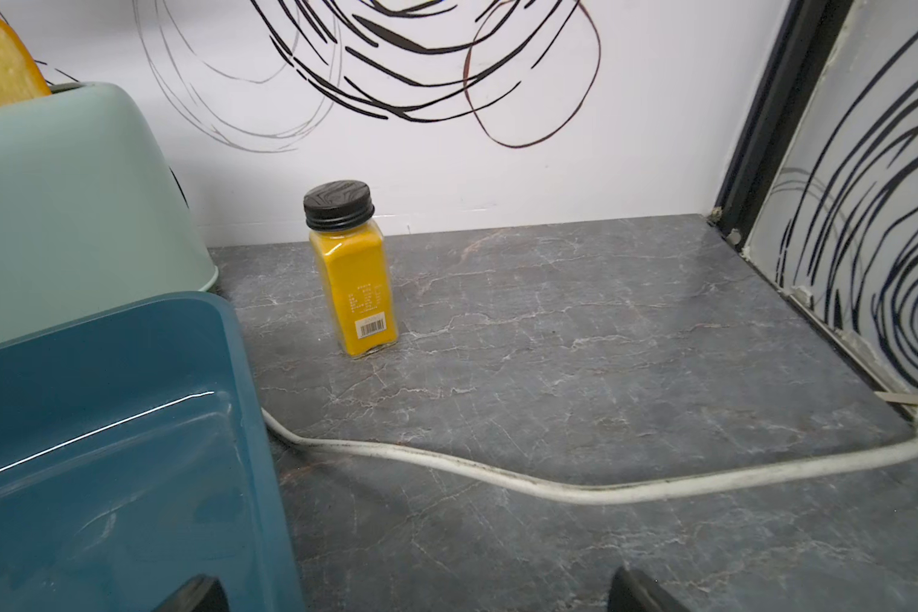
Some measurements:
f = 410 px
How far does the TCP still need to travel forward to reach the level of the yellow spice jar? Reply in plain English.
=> Roughly 8 inches.
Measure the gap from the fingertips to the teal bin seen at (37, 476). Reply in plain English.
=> roughly 11 inches
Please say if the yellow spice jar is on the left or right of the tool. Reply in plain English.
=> Left for the yellow spice jar.
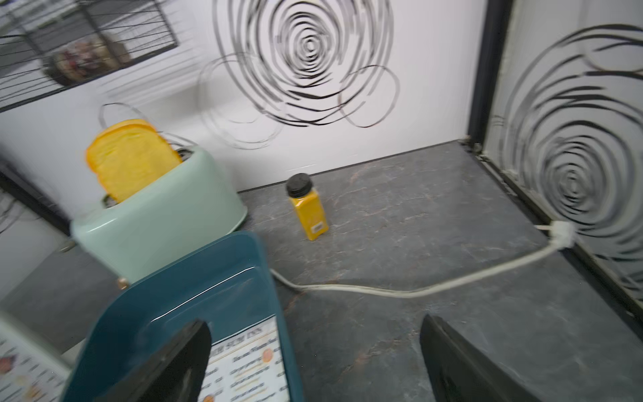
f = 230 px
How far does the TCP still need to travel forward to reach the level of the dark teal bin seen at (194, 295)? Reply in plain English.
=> Roughly 8 inches.
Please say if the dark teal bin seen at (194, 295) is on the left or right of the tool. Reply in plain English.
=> Left for the dark teal bin seen at (194, 295).
